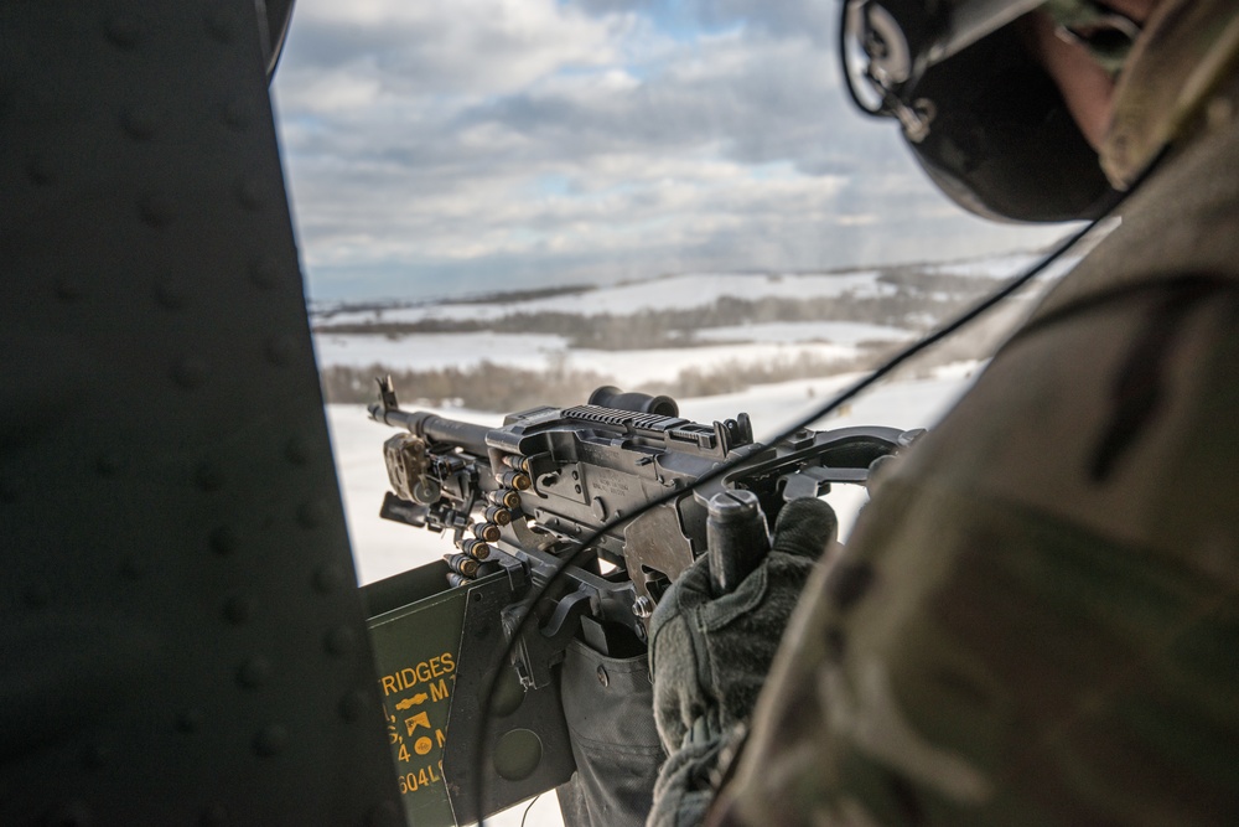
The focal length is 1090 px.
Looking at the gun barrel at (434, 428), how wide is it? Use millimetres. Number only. 29
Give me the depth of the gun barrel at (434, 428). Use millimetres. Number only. 1106
